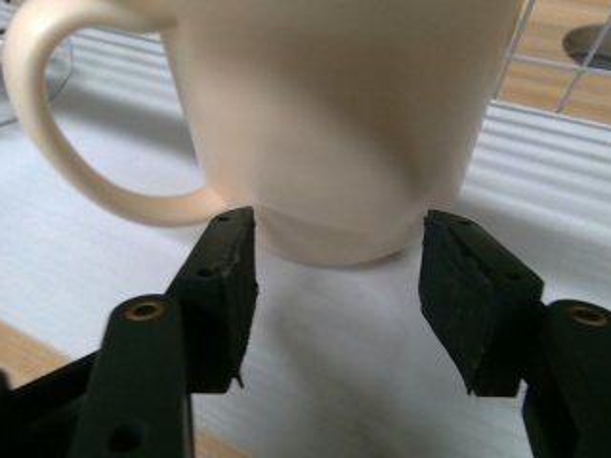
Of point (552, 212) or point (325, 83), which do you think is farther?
point (552, 212)

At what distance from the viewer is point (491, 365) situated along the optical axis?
0.070 metres

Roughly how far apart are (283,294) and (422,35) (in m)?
0.079

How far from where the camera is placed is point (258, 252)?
0.419ft

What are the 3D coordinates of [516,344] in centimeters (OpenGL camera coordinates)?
(3.5, -1.9, -6.8)

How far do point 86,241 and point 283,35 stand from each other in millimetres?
104

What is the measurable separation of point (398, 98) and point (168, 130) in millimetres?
115

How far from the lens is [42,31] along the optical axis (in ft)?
0.213

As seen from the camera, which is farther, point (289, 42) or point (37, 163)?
point (37, 163)

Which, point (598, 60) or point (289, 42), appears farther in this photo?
point (598, 60)

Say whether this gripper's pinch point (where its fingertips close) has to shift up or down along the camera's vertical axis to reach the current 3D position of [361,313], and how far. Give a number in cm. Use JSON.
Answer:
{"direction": "down", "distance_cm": 1.8}

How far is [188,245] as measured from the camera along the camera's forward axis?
0.134 metres

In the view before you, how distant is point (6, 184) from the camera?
0.507ft

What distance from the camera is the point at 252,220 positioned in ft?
0.303

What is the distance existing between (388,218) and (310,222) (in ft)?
0.059

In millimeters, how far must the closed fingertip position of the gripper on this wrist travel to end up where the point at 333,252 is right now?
1

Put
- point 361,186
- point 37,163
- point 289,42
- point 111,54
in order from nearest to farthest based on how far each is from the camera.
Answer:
1. point 289,42
2. point 361,186
3. point 37,163
4. point 111,54

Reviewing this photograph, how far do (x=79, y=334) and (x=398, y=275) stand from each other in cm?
9.4

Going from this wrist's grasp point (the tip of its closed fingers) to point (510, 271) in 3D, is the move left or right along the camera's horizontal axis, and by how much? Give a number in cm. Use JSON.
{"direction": "right", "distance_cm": 2.5}

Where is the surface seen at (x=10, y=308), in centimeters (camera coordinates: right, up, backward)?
(-9.0, -2.4, -12.5)

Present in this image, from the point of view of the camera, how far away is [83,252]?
0.443 ft

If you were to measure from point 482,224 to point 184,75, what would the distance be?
98mm

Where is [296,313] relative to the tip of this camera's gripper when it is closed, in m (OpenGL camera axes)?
(-0.011, -0.018, -0.006)

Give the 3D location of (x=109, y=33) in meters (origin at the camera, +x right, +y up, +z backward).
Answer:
(-0.100, 0.100, -0.210)

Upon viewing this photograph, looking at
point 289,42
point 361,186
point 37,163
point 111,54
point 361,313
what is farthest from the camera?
point 111,54

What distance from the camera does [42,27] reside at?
0.213 feet

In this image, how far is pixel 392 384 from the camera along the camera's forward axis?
10.6 centimetres
